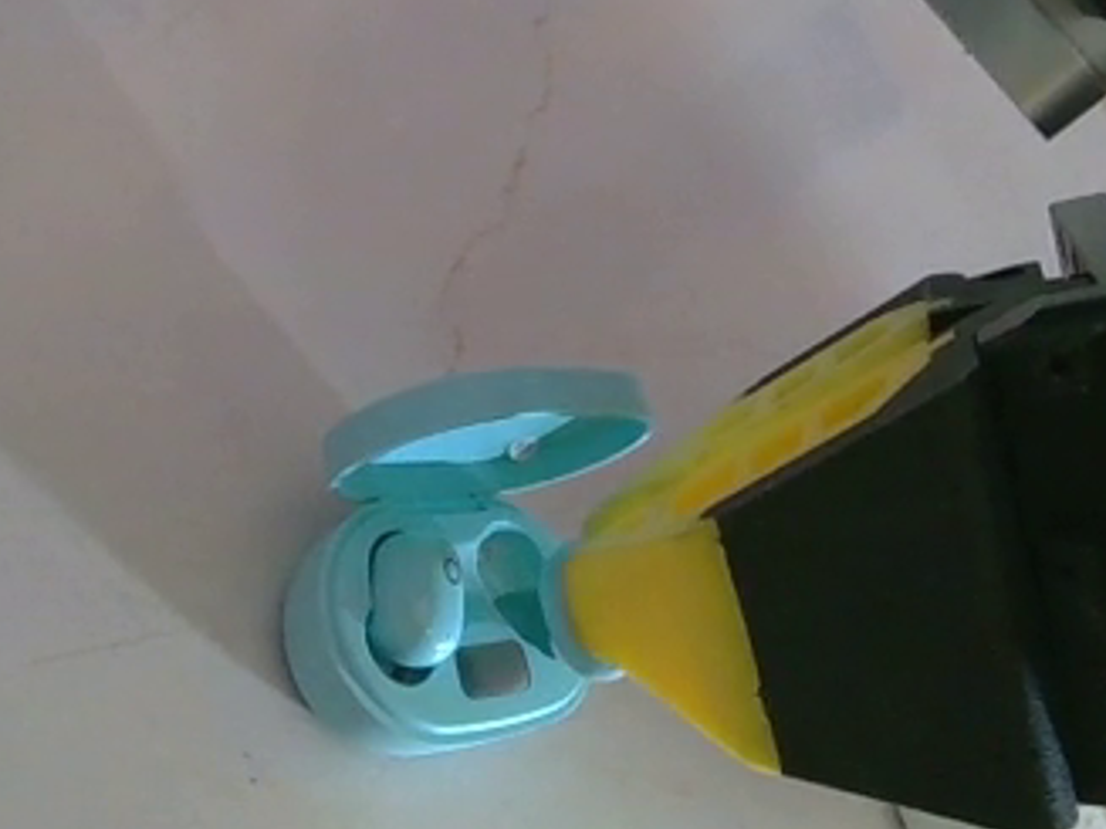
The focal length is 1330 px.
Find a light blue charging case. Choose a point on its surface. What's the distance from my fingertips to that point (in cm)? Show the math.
Where the fingertips would meet: at (456, 810), depth ~ 9.4 cm
Light blue charging case: at (421, 631), depth ~ 20.0 cm
Ahead = object depth - fingertip depth = 20.0 - 9.4 = 10.6 cm
Right of the fingertips ~ -0.4 cm
Down from the fingertips ~ 1.2 cm
Total distance = sqrt(ahead**2 + right**2 + down**2) = sqrt(10.6**2 + (-0.4)**2 + 1.2**2) = 10.7 cm
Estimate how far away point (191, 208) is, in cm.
24.2
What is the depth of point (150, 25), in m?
0.26
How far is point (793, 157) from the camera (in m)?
0.42
